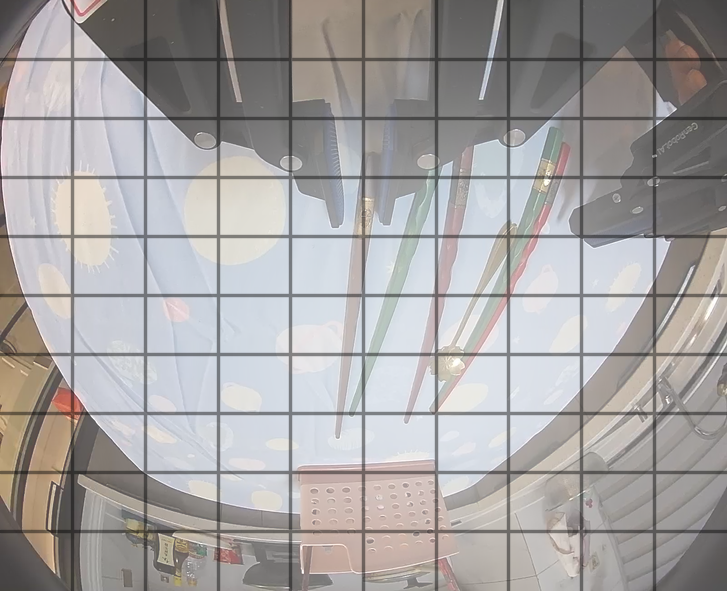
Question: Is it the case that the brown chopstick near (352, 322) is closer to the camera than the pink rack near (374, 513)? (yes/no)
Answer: Yes

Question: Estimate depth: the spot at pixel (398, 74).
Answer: 0.095 m

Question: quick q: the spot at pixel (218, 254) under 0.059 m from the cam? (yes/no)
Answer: No

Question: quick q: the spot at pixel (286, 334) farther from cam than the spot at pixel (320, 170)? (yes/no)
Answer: Yes

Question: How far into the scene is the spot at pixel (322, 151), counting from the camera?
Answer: 0.076 m

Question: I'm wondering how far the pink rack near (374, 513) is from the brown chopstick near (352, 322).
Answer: 0.256 m

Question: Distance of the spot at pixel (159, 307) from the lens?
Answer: 0.141 m

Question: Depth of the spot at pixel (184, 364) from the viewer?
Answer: 0.169 m

